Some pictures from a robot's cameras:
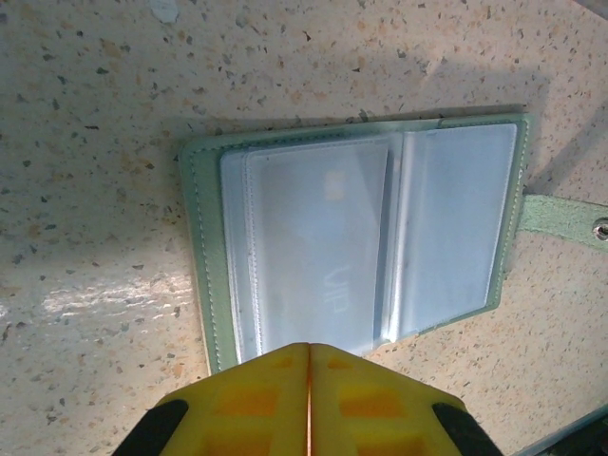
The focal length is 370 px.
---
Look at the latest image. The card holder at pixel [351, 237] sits 0.14 meters from the camera.
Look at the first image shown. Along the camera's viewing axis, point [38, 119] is 0.10 meters out.
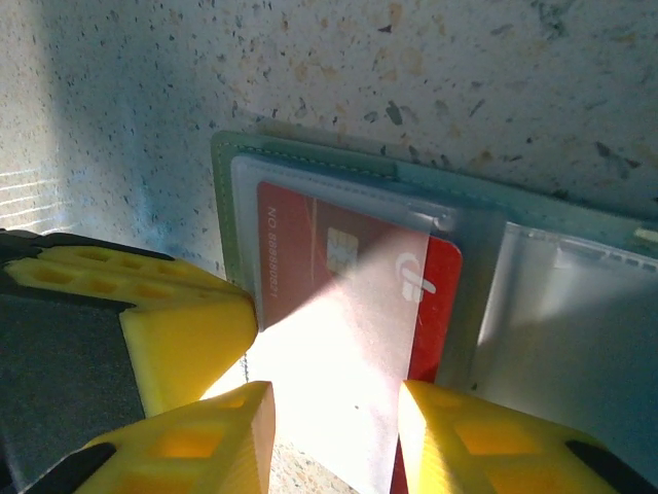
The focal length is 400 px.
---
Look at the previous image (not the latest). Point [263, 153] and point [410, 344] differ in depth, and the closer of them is point [263, 153].
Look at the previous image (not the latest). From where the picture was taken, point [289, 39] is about 0.12 meters away.
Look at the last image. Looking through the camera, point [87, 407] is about 0.09 meters away.
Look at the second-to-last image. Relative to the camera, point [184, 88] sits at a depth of 0.11 meters.
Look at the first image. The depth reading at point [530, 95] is 0.17 meters.
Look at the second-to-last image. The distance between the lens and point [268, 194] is 0.12 meters.
